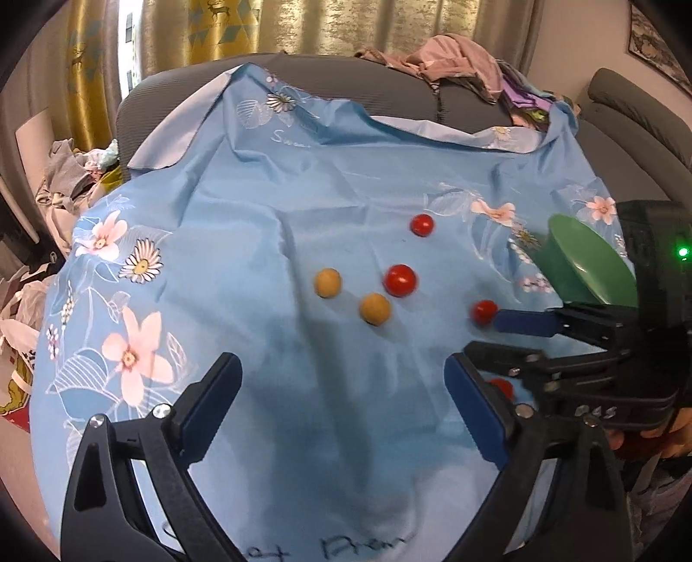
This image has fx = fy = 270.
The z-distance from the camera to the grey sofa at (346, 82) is 45.1 cm.
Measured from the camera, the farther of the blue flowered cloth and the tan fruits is the blue flowered cloth.
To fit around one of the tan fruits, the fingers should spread 2.5 cm.
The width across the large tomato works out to 3.2 cm.
